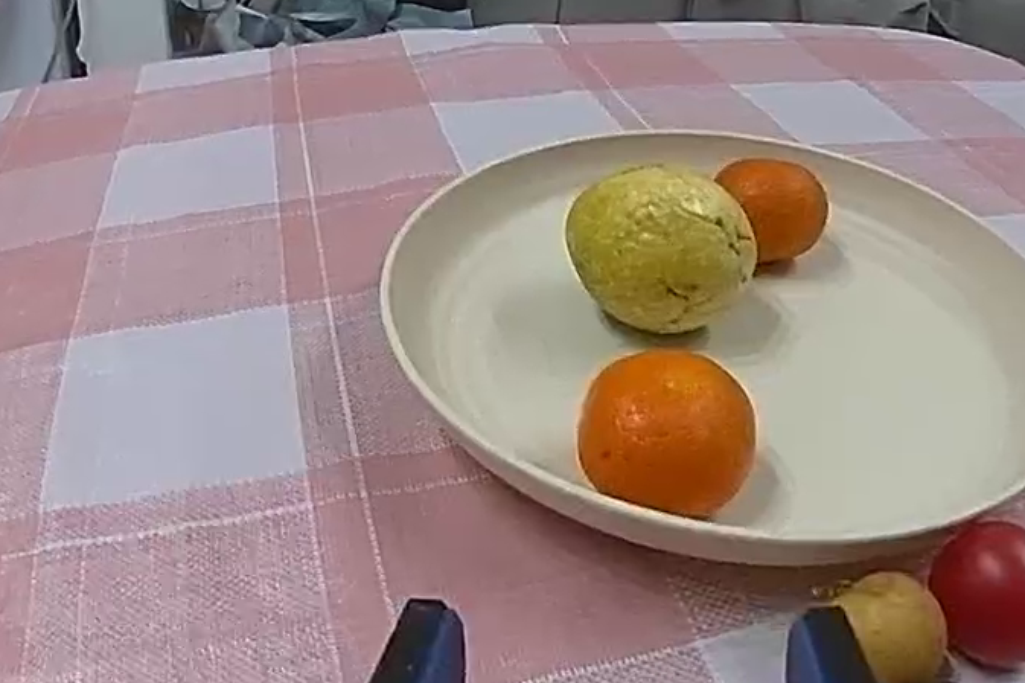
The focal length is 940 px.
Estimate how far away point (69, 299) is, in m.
0.273
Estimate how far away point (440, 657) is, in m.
0.110
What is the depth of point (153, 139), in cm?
37.2
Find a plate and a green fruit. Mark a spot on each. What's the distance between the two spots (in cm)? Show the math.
Plate: pixel (916, 368), depth: about 27.0 cm
Green fruit: pixel (661, 243), depth: about 24.4 cm
Difference across the image: about 8.3 cm
Depth difference = 27.0 - 24.4 = 2.6 cm
Total distance = sqrt(difference across the image^2 + depth difference^2) = sqrt(8.3^2 + 2.6^2) = 8.7 cm
